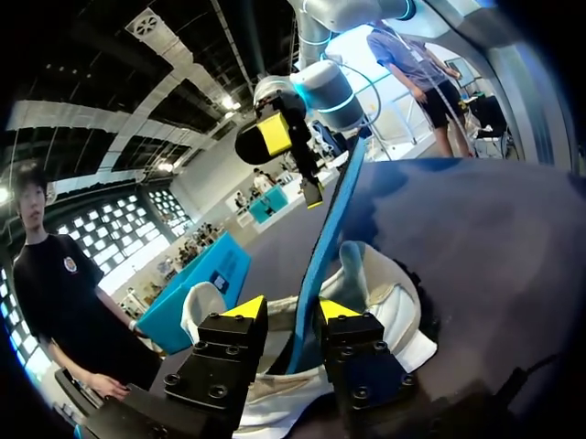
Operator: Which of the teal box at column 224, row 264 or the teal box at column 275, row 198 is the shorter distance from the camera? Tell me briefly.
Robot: That's the teal box at column 224, row 264.
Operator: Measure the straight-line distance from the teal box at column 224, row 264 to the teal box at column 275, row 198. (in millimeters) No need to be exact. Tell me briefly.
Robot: It's about 1036 mm.
